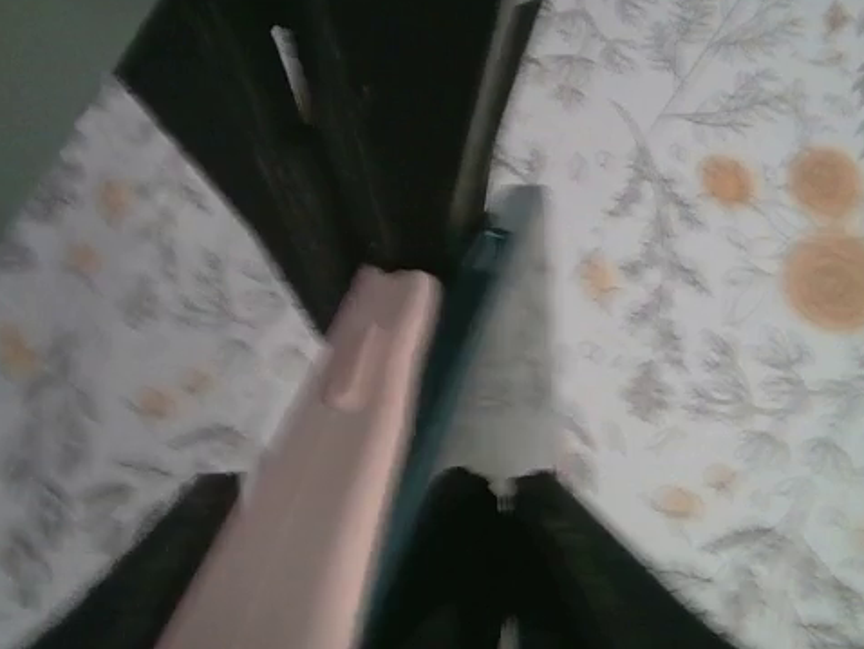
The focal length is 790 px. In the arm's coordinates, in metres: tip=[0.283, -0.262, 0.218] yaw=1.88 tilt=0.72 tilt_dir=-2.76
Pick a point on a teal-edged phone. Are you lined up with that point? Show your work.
Teal-edged phone: pixel (463, 342)
Where the gripper would land if lowered vertically: (411, 474)
Error right in the image ≈ 0.011 m
Error up in the image ≈ 0.022 m
Image right, in the arm's axes = (cos(yaw), sin(yaw)) = (cos(1.88), sin(1.88)) = (-0.304, 0.953)
Image up, in the arm's axes = (-sin(yaw), cos(yaw)) = (-0.953, -0.304)
Move = error right × image right + error up × image up = 0.011 × (-0.304, 0.953) + 0.022 × (-0.953, -0.304) = (-0.024, 0.004) m
Goal = tip + move = (0.283, -0.262) + (-0.024, 0.004) = (0.259, -0.258) m
Length of the move = √((-0.024)² + 0.004²) = 0.024 m
Lined up (within 0.02 m)? 0.024 ≥ 0.02, so no
